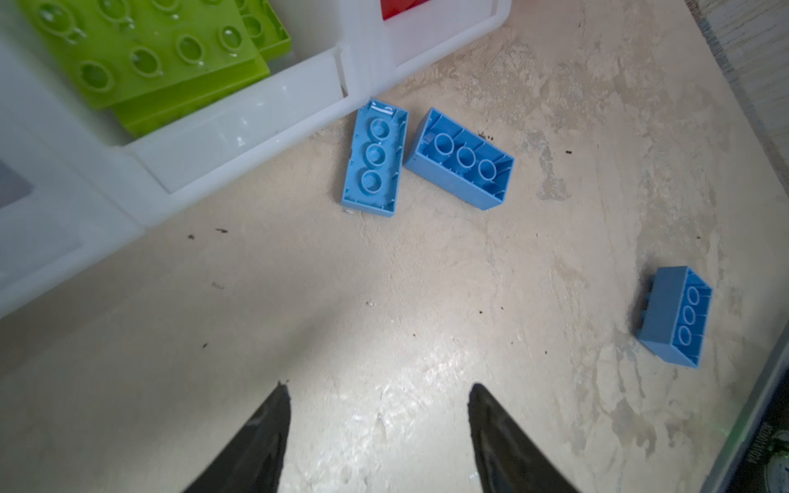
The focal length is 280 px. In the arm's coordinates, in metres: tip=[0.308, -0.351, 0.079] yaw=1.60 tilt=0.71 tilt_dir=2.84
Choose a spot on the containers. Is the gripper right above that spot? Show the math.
Containers: at (239, 128)
Going straight down, the gripper lands at: (345, 358)
Error right in the image ≈ -0.053 m
Error up in the image ≈ 0.096 m
Image right, in the arm's axes = (cos(yaw), sin(yaw)) = (cos(1.60), sin(1.60)) = (-0.029, 1.000)
Image up, in the arm's axes = (-sin(yaw), cos(yaw)) = (-1.000, -0.029)
Move = error right · image right + error up · image up = -0.053 · (-0.029, 1.000) + 0.096 · (-1.000, -0.029) = (-0.094, -0.056) m
Target = tip + move = (0.308, -0.351) + (-0.094, -0.056) = (0.214, -0.407) m
Distance to move = √((-0.094)² + (-0.056)²) = 0.109 m
Lined up (within 0.02 m)? 0.109 ≥ 0.02, so no
